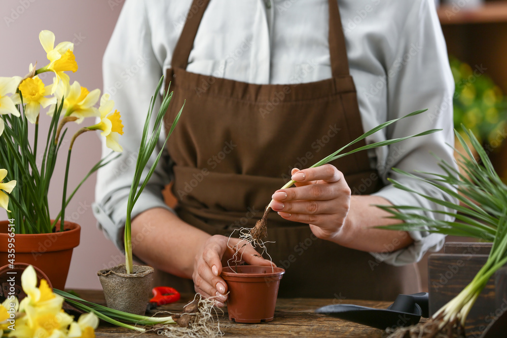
Q: real length of the potted plant at pixel (x=130, y=275)?
[1] 33.0 cm [2] 66.1 cm
A: [1] 33.0 cm
Q: the terracotta pot at pixel (x=252, y=292) broader than 20 cm
[1] No [2] Yes
A: [1] No
Q: What is the distance between the black tool at pixel (x=383, y=316) and the terracotta pot at pixel (x=252, y=292), measured point to point?
[1] 8.9 cm [2] 17.9 cm
A: [2] 17.9 cm
Q: Can you tell how far the potted plant at pixel (x=130, y=275) is from the camera?
[1] 90.8 cm [2] 19.0 cm [3] 41.5 cm
A: [1] 90.8 cm
Q: So how far away from us is the black tool at pixel (x=383, y=316) in this picture?
[1] 36.8 cm [2] 82.1 cm [3] 55.0 cm
A: [2] 82.1 cm
